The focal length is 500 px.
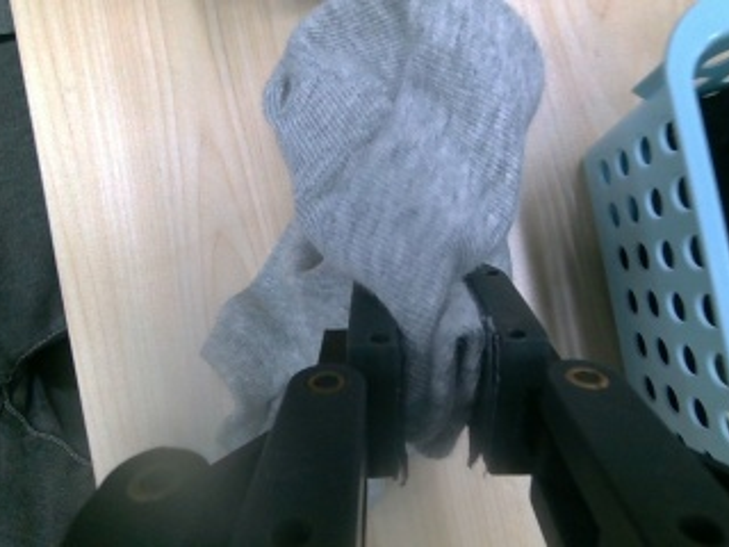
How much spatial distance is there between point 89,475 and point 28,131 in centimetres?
21.8

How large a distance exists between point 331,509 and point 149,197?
186mm

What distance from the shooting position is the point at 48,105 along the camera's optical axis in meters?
0.21

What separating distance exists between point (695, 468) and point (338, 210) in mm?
65

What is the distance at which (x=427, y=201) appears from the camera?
89 mm

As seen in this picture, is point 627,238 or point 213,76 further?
point 213,76

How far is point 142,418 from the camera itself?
0.20 metres

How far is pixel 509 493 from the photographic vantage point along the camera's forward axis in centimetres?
19.1

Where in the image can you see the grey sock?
(413,172)

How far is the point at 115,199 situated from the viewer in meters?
0.21

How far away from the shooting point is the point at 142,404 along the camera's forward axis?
0.20 m

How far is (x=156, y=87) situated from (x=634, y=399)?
209mm

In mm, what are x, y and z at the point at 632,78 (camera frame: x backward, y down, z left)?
(-188, -76, -104)

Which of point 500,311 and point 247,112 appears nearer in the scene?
point 500,311

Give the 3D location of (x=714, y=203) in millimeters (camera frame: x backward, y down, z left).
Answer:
(-107, -16, -78)

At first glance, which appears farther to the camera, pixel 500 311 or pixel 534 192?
pixel 534 192

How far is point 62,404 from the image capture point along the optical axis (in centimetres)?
36.0

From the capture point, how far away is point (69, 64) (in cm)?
20.9
